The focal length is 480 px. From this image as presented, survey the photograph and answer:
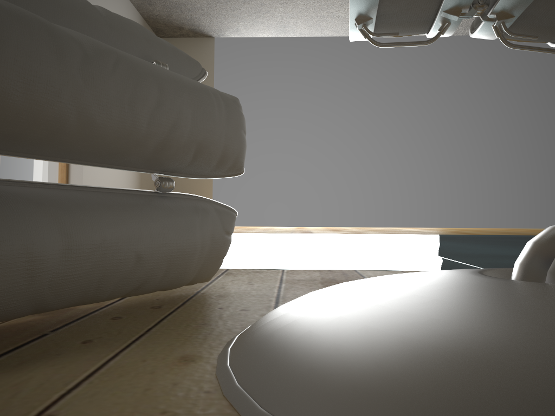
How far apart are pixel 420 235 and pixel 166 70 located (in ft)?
9.60

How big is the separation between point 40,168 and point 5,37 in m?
3.67

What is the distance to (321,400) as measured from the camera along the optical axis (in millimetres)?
248

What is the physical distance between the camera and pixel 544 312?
28 cm

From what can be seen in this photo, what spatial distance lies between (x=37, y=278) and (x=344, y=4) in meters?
5.36

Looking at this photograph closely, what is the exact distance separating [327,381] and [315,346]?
4 centimetres

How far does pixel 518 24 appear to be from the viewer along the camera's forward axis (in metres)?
0.57

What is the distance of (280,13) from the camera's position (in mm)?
5485

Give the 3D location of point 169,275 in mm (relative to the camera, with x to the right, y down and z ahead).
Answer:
(-134, 102, 597)

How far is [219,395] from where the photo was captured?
0.30 meters

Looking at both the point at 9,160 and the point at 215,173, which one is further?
the point at 9,160

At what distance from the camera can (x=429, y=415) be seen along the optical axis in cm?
21

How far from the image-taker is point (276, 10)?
5.42 metres

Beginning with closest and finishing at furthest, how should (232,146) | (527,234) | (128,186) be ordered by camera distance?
(232,146)
(527,234)
(128,186)

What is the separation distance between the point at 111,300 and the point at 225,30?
5.80 meters

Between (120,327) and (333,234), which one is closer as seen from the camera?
(120,327)

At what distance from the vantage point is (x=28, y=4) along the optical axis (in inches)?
19.8

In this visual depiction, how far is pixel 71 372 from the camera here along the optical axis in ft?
1.14

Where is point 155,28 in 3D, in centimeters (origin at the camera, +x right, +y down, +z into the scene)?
(-151, -205, 596)

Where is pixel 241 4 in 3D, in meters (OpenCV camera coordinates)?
(-0.39, -2.07, 5.26)

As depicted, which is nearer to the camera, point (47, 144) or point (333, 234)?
point (47, 144)

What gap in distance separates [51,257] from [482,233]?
374cm

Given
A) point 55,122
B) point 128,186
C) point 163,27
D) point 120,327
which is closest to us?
point 55,122
